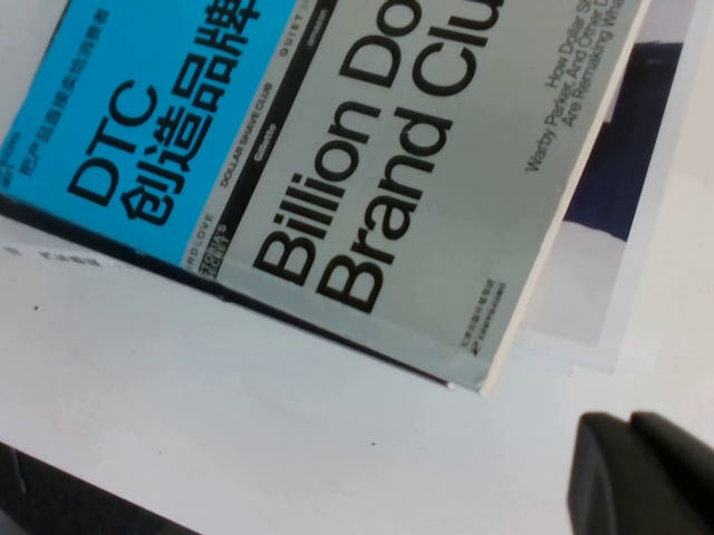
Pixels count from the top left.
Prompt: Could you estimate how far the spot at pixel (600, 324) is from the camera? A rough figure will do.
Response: About 27 centimeters

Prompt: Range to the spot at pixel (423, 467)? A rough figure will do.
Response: About 32 centimeters

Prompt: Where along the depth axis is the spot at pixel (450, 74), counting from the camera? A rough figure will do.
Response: About 25 centimeters

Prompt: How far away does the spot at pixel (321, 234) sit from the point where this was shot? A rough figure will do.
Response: About 25 centimeters

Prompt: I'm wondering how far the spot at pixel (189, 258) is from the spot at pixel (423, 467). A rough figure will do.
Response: About 15 centimeters

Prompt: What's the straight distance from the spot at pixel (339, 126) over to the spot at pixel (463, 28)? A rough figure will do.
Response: About 6 centimeters

